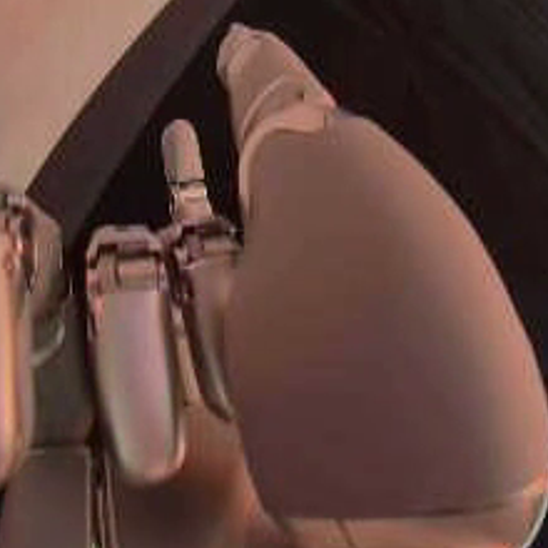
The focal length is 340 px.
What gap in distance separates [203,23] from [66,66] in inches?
7.68

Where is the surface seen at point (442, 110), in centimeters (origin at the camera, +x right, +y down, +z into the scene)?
(46.8, -34.6, 81.9)

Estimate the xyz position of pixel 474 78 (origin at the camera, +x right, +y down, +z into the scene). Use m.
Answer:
(0.630, -0.463, 0.867)

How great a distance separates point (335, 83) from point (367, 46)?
163mm

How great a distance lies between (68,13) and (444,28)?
1.101 meters

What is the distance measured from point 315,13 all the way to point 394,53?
23.9cm

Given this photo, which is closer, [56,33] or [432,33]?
[56,33]

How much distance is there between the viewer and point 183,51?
0.304 m

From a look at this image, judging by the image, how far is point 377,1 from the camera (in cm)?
82.6

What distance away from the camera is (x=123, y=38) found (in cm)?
20.2

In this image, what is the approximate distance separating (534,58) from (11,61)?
152.7cm

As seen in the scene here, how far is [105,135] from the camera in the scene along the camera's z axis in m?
0.254

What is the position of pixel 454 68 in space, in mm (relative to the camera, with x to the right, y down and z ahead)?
(551, -477, 853)

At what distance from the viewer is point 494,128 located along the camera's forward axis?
0.857 meters

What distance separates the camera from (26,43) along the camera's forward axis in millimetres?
125

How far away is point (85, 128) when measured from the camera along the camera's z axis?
0.220 m

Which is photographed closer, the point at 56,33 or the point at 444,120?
the point at 56,33

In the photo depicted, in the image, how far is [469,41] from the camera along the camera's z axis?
0.888 meters

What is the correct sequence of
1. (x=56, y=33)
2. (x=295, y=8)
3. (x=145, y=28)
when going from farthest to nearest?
(x=295, y=8) → (x=145, y=28) → (x=56, y=33)

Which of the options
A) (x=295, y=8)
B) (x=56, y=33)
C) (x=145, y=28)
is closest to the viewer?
(x=56, y=33)

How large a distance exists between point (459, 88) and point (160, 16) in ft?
3.046

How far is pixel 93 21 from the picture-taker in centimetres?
16.4

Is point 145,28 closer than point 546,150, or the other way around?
point 145,28
